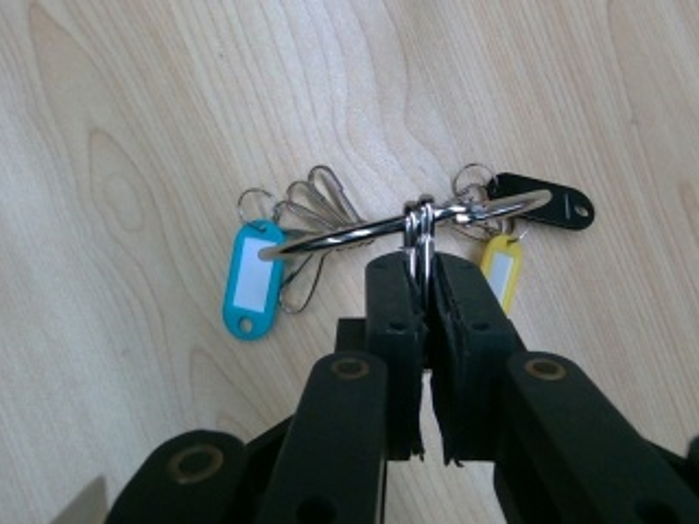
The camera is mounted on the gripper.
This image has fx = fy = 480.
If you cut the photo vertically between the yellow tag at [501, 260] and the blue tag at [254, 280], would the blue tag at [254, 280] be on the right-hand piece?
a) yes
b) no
b
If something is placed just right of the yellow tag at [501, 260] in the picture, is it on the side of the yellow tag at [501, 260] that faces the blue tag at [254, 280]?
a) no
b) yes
a
